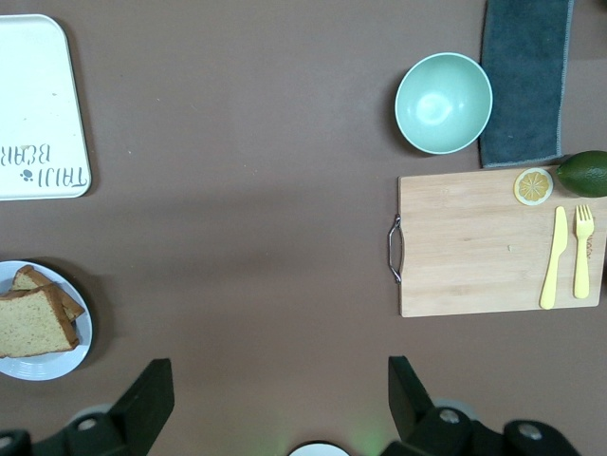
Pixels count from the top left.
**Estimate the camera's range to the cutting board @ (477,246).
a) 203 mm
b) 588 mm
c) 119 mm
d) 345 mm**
b)

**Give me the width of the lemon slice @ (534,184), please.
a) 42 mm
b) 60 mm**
b)

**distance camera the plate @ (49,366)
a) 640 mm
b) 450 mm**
a)

